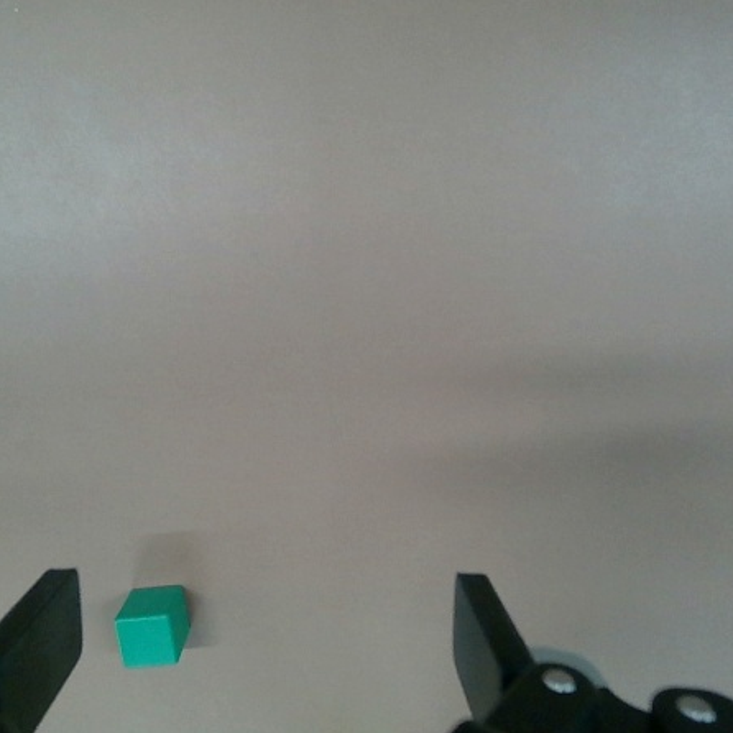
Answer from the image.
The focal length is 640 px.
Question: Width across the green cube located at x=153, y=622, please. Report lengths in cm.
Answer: 6.4 cm

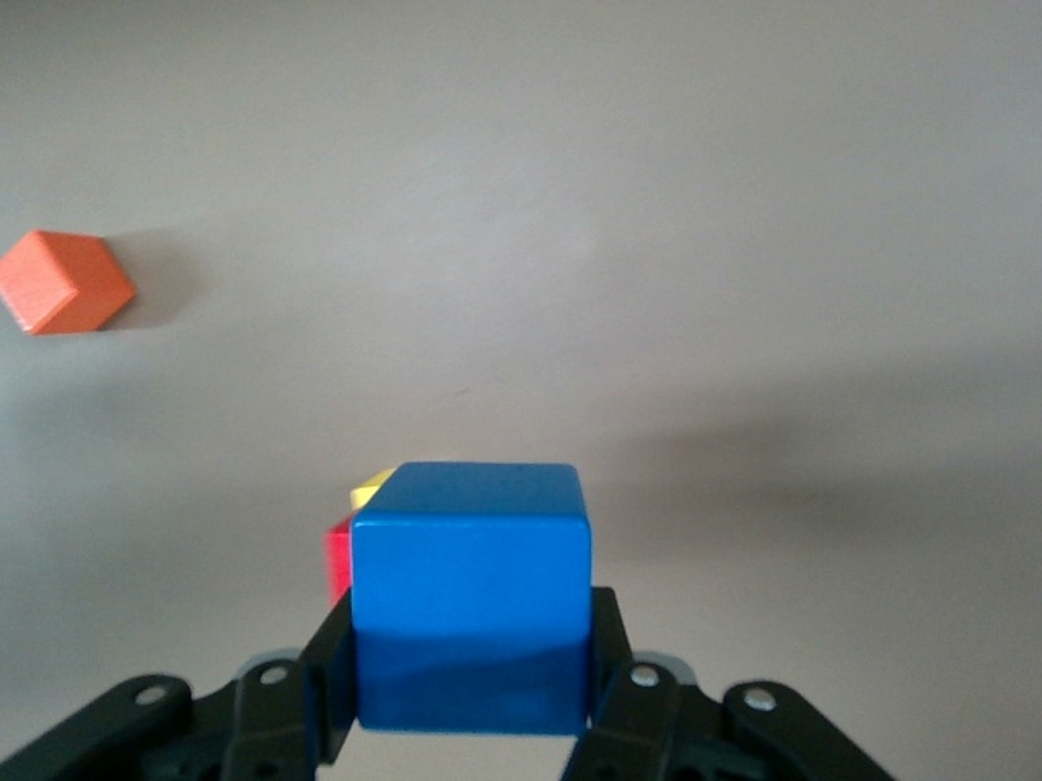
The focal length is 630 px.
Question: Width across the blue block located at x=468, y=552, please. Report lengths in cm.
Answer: 4.9 cm

